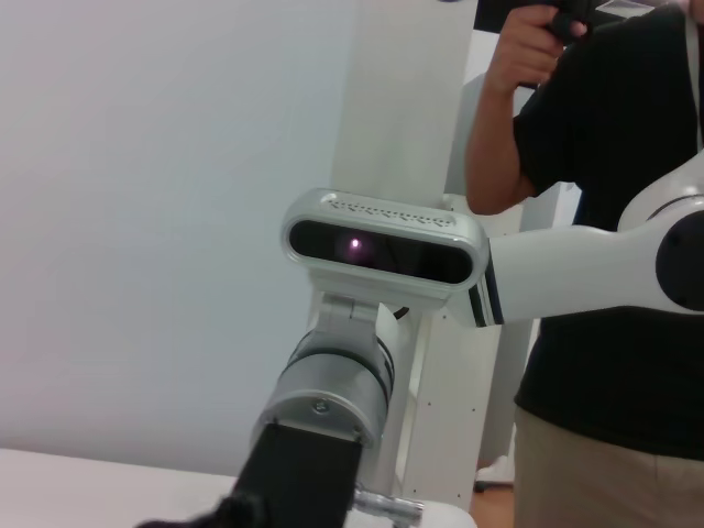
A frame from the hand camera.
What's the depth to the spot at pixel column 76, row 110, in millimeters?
Looks like 677 millimeters.
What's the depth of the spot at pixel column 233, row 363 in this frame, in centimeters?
Around 73 centimeters.
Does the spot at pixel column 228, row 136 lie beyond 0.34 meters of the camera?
yes
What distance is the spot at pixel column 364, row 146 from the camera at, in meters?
About 1.40 meters.
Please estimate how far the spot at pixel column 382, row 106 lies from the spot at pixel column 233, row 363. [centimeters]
I'd say 83 centimeters.
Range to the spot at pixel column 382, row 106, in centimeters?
It's roughly 140 centimeters from the lens.
